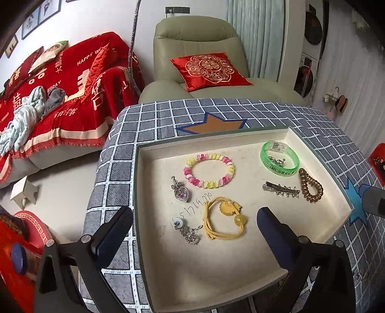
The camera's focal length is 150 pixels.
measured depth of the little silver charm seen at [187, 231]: 6.0 in
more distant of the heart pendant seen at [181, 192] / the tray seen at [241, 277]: the heart pendant
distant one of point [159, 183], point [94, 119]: point [94, 119]
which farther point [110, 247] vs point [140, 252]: point [140, 252]
